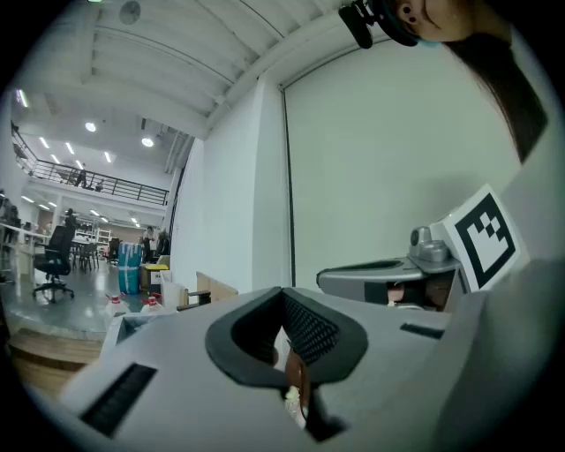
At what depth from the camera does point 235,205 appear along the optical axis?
2.109ft

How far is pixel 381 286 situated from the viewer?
0.09m

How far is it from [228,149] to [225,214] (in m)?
0.57

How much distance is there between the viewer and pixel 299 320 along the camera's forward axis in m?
0.08

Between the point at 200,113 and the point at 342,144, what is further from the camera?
the point at 200,113

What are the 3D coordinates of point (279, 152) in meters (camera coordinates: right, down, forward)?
(-0.017, -0.436, 0.748)

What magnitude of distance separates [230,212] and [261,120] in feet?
1.85

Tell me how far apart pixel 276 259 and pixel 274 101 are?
1.13 metres

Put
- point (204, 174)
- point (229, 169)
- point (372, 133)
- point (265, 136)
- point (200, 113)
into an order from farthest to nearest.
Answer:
point (200, 113), point (204, 174), point (229, 169), point (265, 136), point (372, 133)

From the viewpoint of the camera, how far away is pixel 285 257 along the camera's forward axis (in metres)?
0.65

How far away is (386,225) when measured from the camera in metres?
0.42

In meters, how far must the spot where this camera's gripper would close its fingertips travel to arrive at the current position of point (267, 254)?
0.47

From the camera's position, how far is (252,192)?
0.54 m

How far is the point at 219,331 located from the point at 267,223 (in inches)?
21.14

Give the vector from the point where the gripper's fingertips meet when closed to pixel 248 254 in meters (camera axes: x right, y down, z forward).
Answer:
(-0.138, 0.064, 0.386)

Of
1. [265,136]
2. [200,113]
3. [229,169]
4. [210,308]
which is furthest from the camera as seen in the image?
[200,113]

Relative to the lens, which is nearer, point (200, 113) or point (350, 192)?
point (350, 192)

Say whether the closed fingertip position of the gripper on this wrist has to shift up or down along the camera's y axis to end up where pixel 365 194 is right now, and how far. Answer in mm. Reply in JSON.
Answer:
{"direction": "up", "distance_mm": 173}

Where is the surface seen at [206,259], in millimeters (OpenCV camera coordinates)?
(-507, 240, 801)

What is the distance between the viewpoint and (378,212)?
1.454 ft

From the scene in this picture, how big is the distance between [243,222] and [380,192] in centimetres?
57.4

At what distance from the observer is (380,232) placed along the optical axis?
0.43 metres

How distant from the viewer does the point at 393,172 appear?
418 mm

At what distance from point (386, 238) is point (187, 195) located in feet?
6.77

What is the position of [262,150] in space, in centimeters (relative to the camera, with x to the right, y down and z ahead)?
(-10.1, -37.9, 62.8)

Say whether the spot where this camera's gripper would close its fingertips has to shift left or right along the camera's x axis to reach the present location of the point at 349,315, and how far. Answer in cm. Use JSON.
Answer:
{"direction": "right", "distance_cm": 2.9}

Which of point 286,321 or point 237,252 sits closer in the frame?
point 286,321
